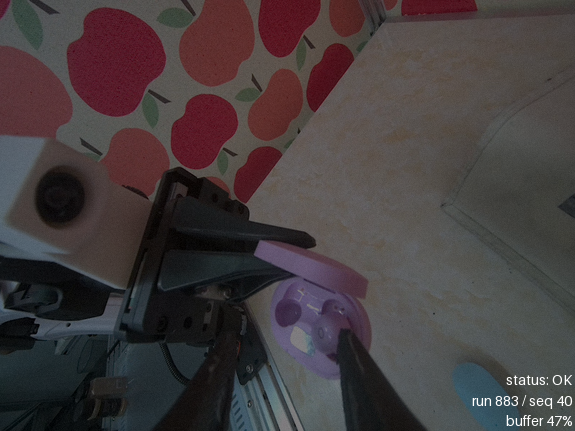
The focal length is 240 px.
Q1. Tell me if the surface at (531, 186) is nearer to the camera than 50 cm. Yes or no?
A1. Yes

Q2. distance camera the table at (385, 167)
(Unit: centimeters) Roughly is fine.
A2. 46 cm

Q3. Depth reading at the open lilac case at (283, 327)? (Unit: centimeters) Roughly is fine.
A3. 13 cm

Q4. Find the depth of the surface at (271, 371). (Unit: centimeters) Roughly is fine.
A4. 44 cm

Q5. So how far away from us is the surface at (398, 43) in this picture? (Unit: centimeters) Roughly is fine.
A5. 56 cm

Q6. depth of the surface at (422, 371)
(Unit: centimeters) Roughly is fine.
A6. 31 cm

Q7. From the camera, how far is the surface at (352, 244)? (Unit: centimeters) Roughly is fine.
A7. 44 cm

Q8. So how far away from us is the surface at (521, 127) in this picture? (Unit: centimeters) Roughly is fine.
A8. 25 cm

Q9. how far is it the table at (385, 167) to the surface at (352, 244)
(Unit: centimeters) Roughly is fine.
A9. 15 cm

